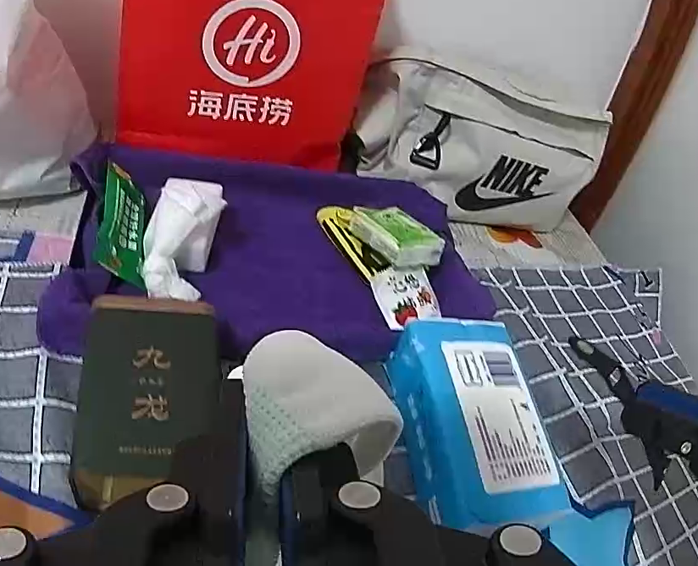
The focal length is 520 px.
Q1. Give the depth of the red paper bag located at (249, 40) relative to the camera. Reply in plain English.
A1. Close to 40.8 centimetres.

Q2. Tell which is farther away: the blue packet located at (486, 420) or the grey Nike bag located at (495, 150). Reply in plain English.
A2. The grey Nike bag is the more distant one.

Q3. Checking: how far is the green sachet located at (122, 226) from my camera right now? Reply in plain English.
A3. It's roughly 38.9 centimetres from the lens.

Q4. Camera distance of the dark green box located at (147, 403)? Reply in plain English.
A4. Close to 24.9 centimetres.

